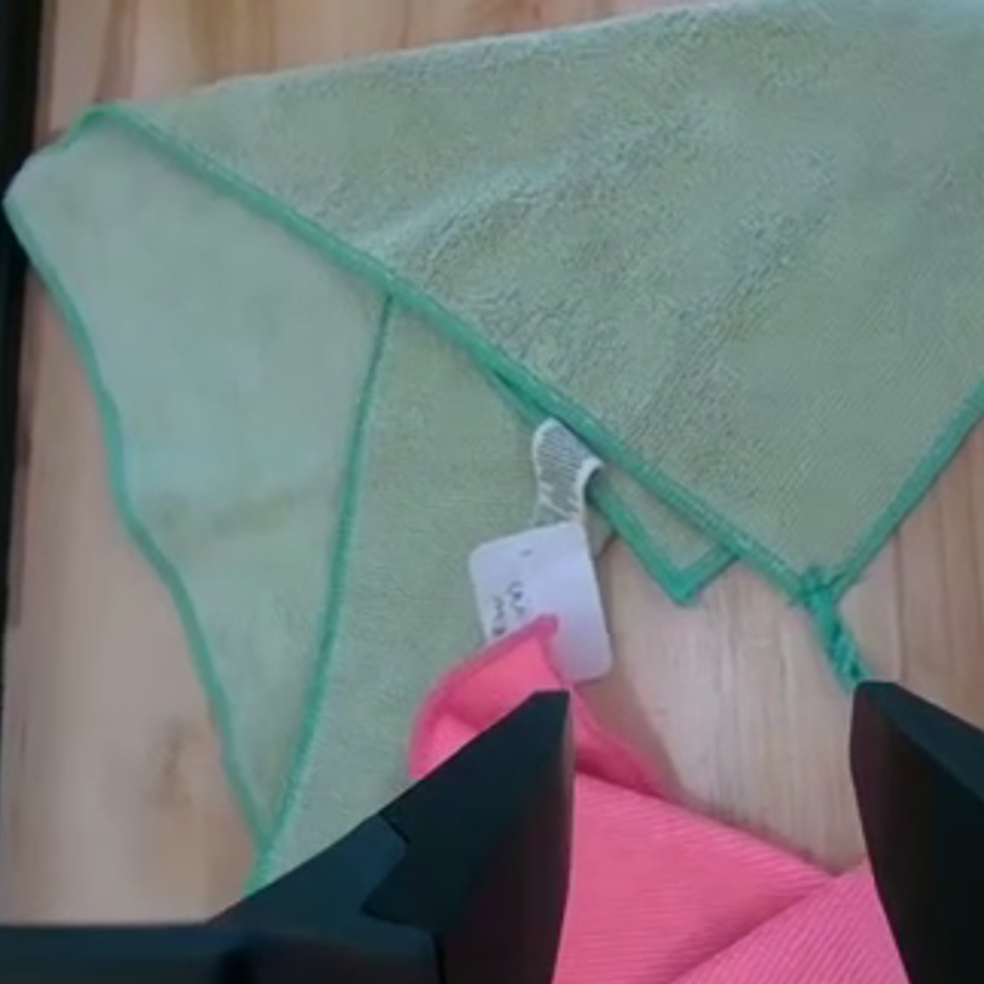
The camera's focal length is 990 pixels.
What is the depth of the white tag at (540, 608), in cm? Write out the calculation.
Actual span: about 3.7 cm
Edges: (483, 623), (599, 594)
Span in the image = sqrt((599 - 483)^2 + (623 - 594)^2) = 120 px
Distance = focal length * actual span / span in the image = 990 * 3.7 / 120 = 30.5 cm
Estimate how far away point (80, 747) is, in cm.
35.3
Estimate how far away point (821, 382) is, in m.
0.282
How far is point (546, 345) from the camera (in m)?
0.304
